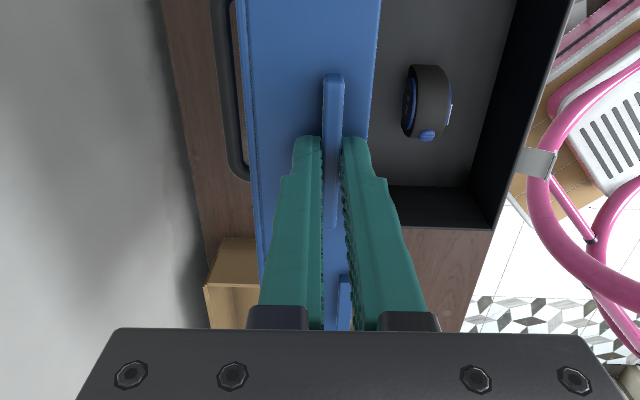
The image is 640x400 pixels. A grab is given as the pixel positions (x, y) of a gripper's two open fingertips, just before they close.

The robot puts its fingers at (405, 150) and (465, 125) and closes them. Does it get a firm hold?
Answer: No

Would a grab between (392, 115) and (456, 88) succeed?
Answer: Yes

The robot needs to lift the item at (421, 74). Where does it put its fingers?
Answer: [[395, 103], [455, 105]]

